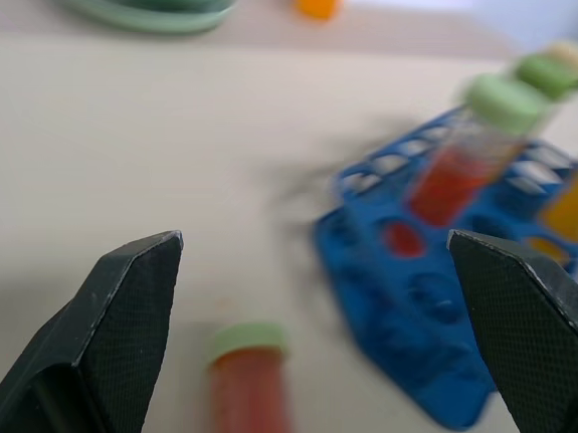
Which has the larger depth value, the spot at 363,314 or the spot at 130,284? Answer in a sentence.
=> The spot at 363,314 is the more distant one.
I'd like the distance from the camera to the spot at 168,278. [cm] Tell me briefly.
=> Somewhere near 9.1 cm.
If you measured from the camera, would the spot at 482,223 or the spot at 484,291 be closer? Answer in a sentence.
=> The spot at 484,291 sits closer.
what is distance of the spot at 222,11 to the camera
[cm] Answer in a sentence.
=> It's 43.5 cm away.
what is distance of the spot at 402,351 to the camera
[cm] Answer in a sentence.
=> The depth is 20.4 cm.
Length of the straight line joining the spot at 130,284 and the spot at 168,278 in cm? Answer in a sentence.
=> It's about 2.0 cm.
